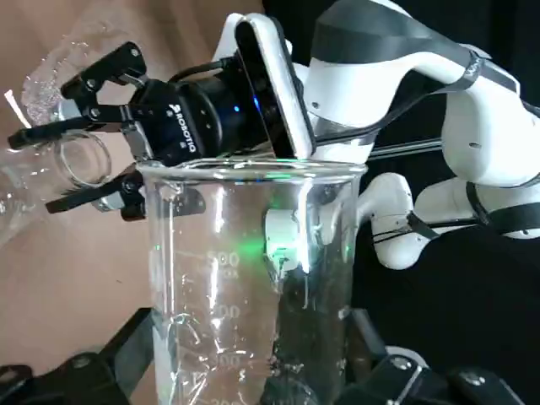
Q: Work out how far the point at column 391, row 158 is from the camera's viewpoint.
(1) 145 centimetres
(2) 59 centimetres
(3) 93 centimetres
A: (1)
Q: How far do you reckon the point at column 49, row 63 is from the point at column 391, row 158?
(1) 77 centimetres
(2) 410 centimetres
(3) 135 centimetres
(4) 235 centimetres
A: (3)
Q: depth from camera for the point at column 515, row 202
(1) 180 centimetres
(2) 341 centimetres
(3) 50 centimetres
(4) 95 centimetres
A: (3)
Q: What's the z-distance of the point at column 283, row 262 from the camera?
(1) 7 centimetres
(2) 12 centimetres
(3) 35 centimetres
(4) 21 centimetres
A: (2)
Q: How far does the point at column 71, row 245 lie from the point of view of this shot?
(1) 36 centimetres
(2) 20 centimetres
A: (1)
Q: Compare the depth of the point at column 49, row 63 and the point at column 214, row 116; which is closer to the camera?
(1) the point at column 214, row 116
(2) the point at column 49, row 63
A: (1)
Q: Between the point at column 515, row 202 and the point at column 283, row 262, how far is it?
(1) 13 centimetres
(2) 53 centimetres
(3) 20 centimetres
(4) 33 centimetres
A: (2)
